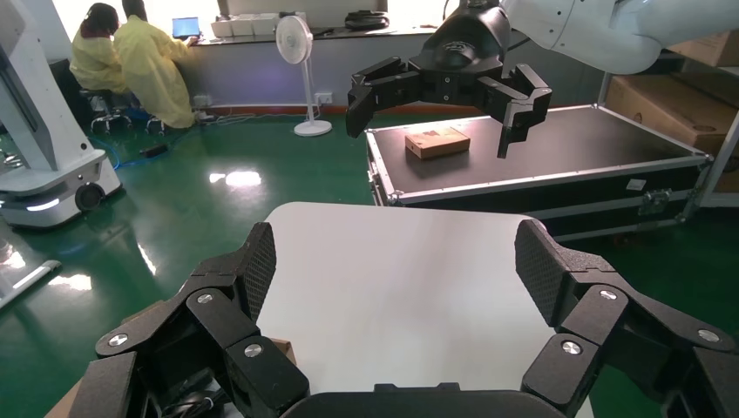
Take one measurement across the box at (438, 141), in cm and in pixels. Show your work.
True span ≈ 28.9 cm
Endpoints: (407, 147), (469, 137)
Span in pixels = sqrt((469 - 407)^2 + (147 - 137)^2) = 63 px
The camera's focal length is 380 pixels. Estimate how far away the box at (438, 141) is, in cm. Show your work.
Depth = focal length * true span / span in pixels = 380 * 28.9 / 63 = 174.3 cm
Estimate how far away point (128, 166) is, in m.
2.916
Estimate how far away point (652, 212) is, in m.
1.709
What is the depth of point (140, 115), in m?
3.759
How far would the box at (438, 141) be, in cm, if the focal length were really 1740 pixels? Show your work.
Depth = focal length * true span / span in pixels = 1740 * 28.9 / 63 = 798.2 cm
